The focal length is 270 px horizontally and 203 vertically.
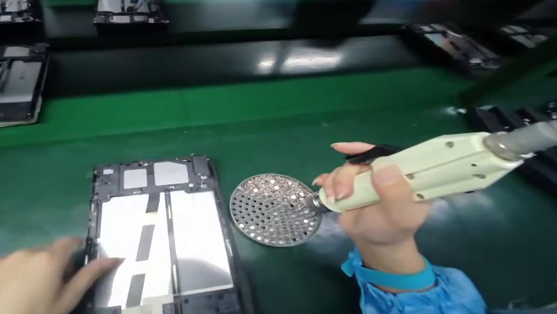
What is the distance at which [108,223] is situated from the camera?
275mm

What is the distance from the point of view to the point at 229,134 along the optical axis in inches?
16.24

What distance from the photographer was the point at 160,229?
28.7 cm

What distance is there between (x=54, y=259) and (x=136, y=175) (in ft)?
0.49

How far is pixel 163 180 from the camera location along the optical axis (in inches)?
12.50

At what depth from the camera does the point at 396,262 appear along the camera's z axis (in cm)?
25.8

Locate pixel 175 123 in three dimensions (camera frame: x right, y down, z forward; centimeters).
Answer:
(-17.0, -7.4, 40.5)

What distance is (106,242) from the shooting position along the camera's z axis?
0.27m

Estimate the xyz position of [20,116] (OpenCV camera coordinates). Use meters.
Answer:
(-0.381, -0.077, 0.309)

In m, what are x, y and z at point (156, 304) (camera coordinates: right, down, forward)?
(-0.118, 0.187, 0.249)

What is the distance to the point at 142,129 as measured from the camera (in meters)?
0.38

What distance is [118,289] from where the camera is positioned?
0.25m

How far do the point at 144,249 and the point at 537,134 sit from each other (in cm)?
32.3

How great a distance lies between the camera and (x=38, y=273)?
16.6 centimetres
